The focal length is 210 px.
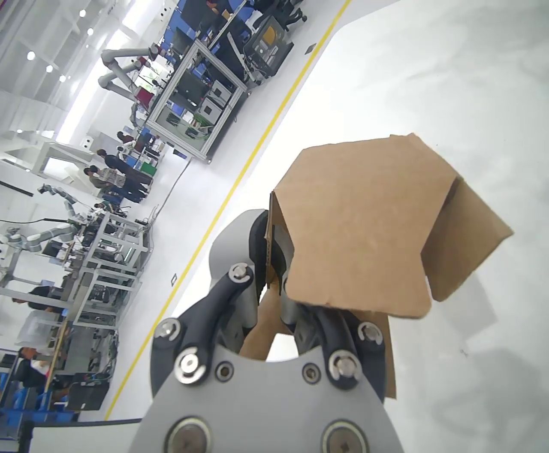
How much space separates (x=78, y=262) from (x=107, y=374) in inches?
69.81

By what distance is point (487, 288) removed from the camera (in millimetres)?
146

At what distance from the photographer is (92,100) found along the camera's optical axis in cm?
497.7

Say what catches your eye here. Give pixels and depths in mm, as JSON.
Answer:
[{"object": "angle", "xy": [360, 232], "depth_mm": 84}]

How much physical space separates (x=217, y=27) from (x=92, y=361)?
528.5 centimetres

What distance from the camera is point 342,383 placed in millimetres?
53

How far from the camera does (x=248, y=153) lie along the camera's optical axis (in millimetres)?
2093

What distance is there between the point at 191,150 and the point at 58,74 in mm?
5206

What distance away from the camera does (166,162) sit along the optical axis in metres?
5.42

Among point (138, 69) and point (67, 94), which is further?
point (67, 94)

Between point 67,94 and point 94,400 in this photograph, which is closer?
point 94,400

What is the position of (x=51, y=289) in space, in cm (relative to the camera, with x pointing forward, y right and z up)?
(317.4, -362.6, -101.8)

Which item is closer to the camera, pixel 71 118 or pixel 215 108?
pixel 215 108

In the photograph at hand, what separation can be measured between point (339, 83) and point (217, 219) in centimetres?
178.9

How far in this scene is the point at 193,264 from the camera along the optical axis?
81.28 inches

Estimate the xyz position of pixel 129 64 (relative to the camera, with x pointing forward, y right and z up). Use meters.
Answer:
(2.477, -1.796, 2.129)

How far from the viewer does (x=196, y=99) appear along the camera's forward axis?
2971mm

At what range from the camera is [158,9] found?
14.248 ft
